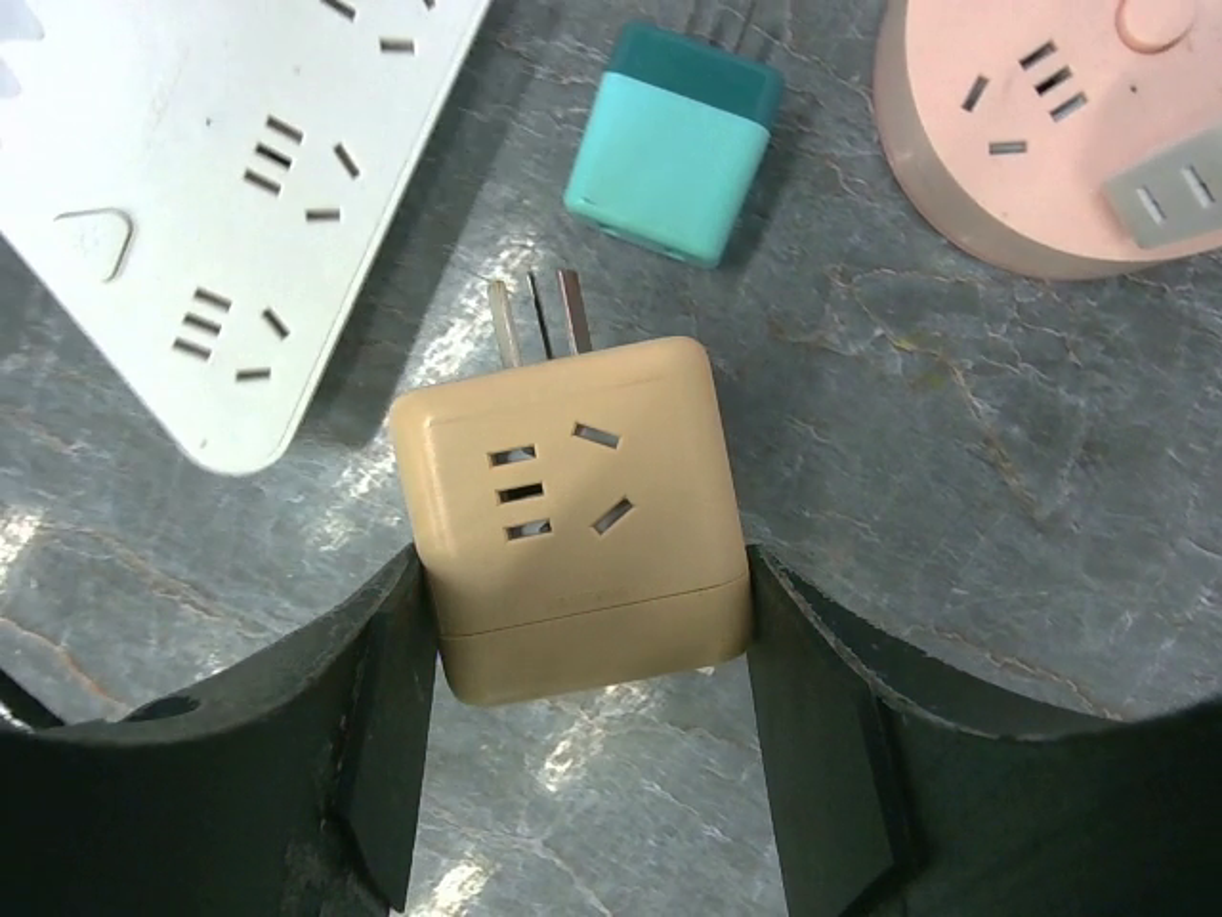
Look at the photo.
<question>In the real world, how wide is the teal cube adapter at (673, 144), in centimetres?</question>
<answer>4.0cm.</answer>
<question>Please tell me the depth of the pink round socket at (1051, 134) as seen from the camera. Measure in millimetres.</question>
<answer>158mm.</answer>
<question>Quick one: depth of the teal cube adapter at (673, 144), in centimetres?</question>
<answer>17.0cm.</answer>
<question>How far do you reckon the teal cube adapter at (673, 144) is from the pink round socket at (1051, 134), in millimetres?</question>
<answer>81mm.</answer>
